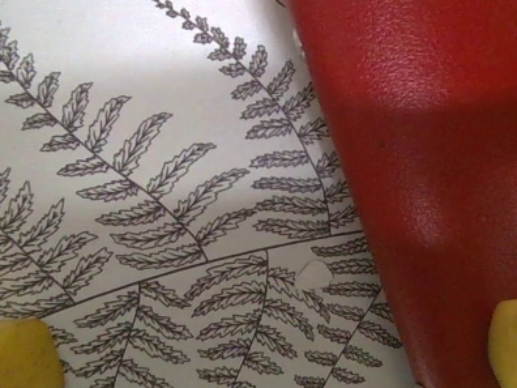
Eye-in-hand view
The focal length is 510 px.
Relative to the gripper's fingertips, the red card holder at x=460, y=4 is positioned 3cm to the right, 5cm up and 2cm forward.
